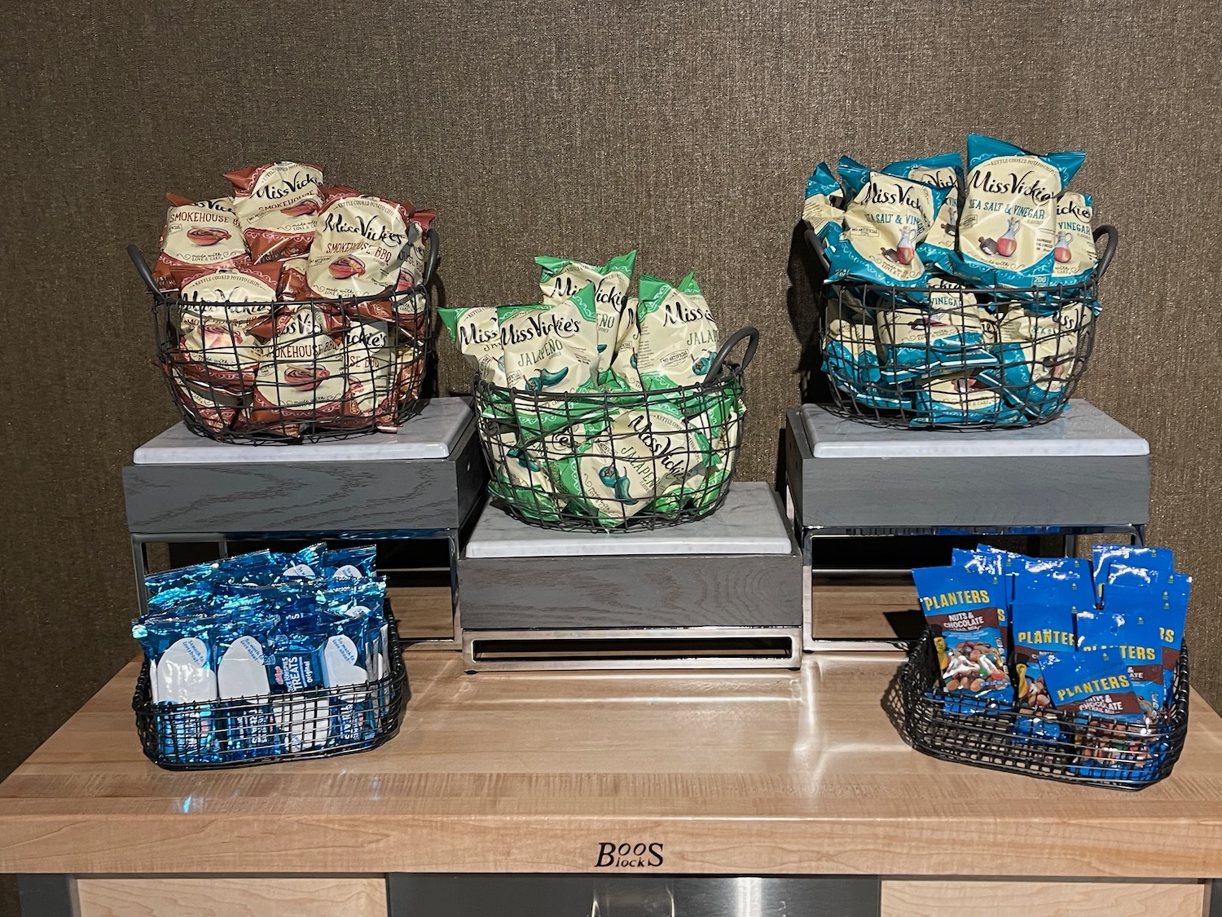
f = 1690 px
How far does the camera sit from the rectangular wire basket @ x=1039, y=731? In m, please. It's roughly 1.770m from the lens.
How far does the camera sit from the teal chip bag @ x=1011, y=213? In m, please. It's roughly 1.929m from the lens.
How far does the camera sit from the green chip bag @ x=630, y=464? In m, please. It's roughly 1.946m from the lens.
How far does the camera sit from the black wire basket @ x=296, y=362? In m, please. It's roughly 1.973m from the lens.
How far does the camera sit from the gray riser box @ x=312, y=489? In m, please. It's roughly 1.993m from the lens.
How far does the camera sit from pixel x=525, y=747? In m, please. It's roughly 1.849m from the lens.
